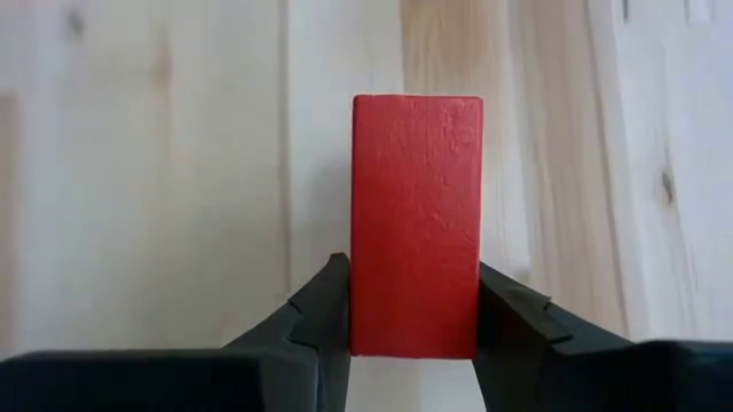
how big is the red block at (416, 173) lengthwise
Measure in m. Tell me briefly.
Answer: Approximately 0.060 meters.
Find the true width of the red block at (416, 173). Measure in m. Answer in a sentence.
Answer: That'd be about 0.029 meters.
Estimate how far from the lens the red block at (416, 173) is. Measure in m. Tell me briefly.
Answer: 0.085 meters.
